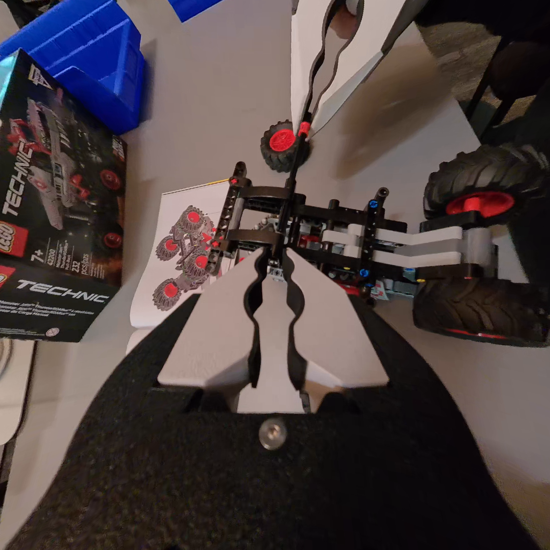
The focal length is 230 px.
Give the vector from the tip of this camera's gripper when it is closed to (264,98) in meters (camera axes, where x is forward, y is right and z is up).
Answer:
(0.173, -0.015, 0.235)

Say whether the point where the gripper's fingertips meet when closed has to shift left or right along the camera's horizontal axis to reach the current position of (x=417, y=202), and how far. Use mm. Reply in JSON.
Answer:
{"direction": "right", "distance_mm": 137}

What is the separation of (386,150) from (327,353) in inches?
10.14

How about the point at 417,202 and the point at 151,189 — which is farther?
the point at 151,189

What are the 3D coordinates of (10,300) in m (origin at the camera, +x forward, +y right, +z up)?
(0.224, -0.257, -0.025)

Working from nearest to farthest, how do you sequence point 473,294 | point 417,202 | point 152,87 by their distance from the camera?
point 473,294 → point 417,202 → point 152,87

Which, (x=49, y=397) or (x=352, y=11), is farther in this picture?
(x=49, y=397)

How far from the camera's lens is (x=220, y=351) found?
0.072 m

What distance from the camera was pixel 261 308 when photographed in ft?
0.790

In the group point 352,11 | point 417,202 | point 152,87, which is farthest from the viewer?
point 152,87

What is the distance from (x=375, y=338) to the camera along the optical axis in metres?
0.077

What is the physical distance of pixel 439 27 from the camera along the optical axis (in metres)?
1.167

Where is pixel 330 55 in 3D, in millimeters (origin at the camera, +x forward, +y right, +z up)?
(310, 75, 295)

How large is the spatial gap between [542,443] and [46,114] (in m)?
0.551

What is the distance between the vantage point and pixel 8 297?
22.1 centimetres

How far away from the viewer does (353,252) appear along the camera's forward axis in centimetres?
15.4

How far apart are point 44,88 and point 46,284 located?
242mm

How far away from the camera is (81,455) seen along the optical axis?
0.050m

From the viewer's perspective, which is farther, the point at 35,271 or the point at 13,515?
the point at 13,515

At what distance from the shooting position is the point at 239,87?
0.349 m

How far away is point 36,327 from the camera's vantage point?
0.255m

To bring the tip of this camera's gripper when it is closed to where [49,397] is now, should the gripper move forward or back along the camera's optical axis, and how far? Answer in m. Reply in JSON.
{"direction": "forward", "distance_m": 0.139}

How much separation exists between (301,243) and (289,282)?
3.09 inches

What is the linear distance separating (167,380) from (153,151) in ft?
1.349

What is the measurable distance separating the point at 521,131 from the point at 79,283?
45.8cm

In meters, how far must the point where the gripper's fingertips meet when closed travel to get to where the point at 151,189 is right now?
0.290

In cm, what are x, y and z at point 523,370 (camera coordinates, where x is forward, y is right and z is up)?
(16.6, 17.9, -6.9)
